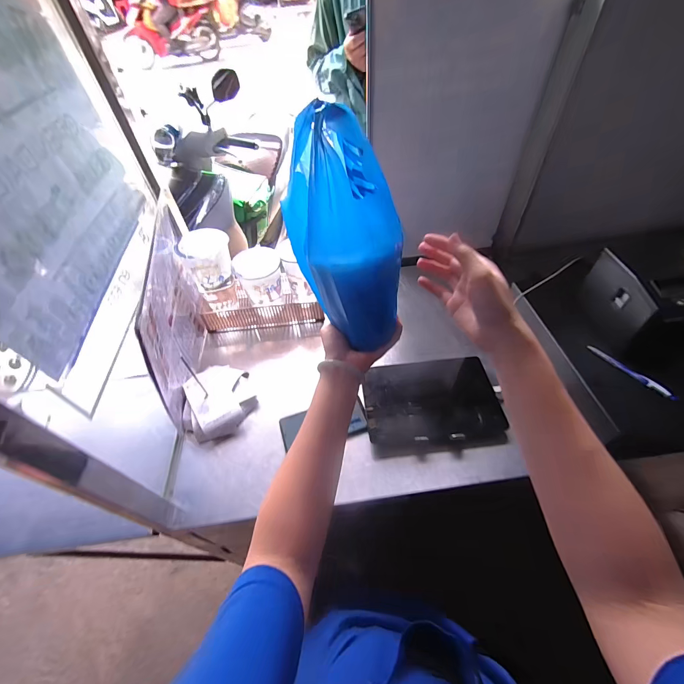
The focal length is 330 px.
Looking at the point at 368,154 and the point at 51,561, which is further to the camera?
the point at 51,561

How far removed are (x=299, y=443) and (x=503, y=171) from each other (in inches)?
33.31

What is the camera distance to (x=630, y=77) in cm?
95.6

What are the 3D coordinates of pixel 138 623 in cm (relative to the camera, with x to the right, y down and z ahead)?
(-69.9, 96.8, 111.9)

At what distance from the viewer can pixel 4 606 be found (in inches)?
44.61

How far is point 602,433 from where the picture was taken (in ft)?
1.755

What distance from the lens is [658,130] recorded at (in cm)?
94.5

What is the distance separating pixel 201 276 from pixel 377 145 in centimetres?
49.6

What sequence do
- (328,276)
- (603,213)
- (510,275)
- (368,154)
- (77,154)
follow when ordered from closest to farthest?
1. (368,154)
2. (328,276)
3. (77,154)
4. (510,275)
5. (603,213)

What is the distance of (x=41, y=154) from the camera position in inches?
15.47

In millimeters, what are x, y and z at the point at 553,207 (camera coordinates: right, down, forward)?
(535, -341, 824)

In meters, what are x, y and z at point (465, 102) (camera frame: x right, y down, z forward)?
(0.273, -0.532, 0.722)

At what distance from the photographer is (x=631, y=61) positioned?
93.8 centimetres

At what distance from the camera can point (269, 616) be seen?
0.244m

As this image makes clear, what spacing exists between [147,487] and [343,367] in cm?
41.9

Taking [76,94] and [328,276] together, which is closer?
[328,276]

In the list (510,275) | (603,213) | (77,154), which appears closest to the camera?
(77,154)

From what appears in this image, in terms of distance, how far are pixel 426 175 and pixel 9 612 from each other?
1.950m

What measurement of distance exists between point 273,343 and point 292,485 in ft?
1.976

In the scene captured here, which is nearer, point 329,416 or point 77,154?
point 329,416

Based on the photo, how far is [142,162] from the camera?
0.615 m

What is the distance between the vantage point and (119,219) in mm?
533

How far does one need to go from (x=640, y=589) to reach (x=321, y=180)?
40.9cm
